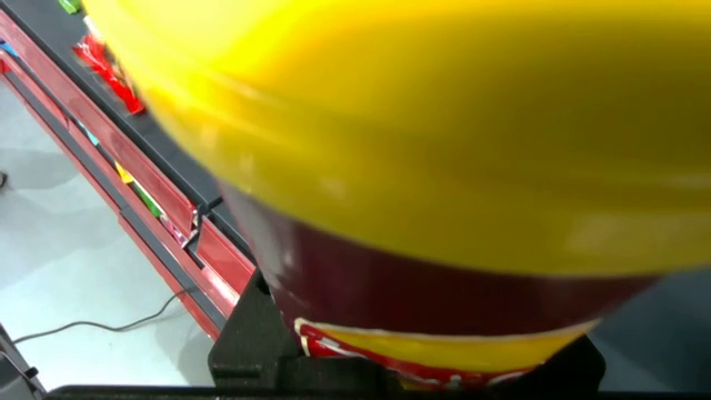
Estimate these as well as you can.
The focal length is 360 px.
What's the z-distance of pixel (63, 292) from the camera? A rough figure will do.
120 centimeters
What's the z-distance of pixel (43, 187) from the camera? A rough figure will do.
142 centimeters
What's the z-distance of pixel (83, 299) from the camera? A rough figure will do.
119 centimeters
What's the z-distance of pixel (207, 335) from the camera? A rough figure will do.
110 centimeters
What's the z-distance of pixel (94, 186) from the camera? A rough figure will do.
138 centimeters
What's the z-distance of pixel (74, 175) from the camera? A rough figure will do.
145 centimeters
